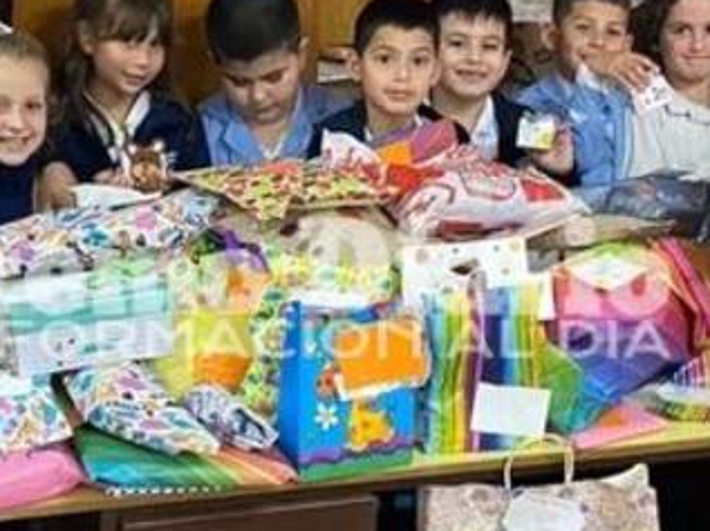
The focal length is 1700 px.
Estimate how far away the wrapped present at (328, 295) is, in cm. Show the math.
Opposite edges: (303, 254), (272, 419)
Actual size ≈ 23.6 cm
Size in the image = sqrt((303 - 272)^2 + (419 - 254)^2) = 168 px
Distance = focal length * actual size / size in the image = 1700 * 23.6 / 168 = 238.8 cm
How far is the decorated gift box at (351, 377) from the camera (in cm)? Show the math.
Opposite edges: (351, 308), (351, 473)
Actual size ≈ 22.8 cm
Size in the image = 473 - 308 = 165 px
Distance = focal length * actual size / size in the image = 1700 * 22.8 / 165 = 234.9 cm
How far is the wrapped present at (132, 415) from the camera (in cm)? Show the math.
Opposite edges: (62, 381), (220, 444)
Actual size ≈ 23.2 cm
Size in the image = sqrt((220 - 62)^2 + (444 - 381)^2) = 170 px
Distance = focal length * actual size / size in the image = 1700 * 23.2 / 170 = 232.0 cm
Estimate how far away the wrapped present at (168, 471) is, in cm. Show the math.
Opposite edges: (73, 446), (297, 479)
Actual size ≈ 30.4 cm
Size in the image = sqrt((297 - 73)^2 + (479 - 446)^2) = 226 px
Distance = focal length * actual size / size in the image = 1700 * 30.4 / 226 = 228.7 cm
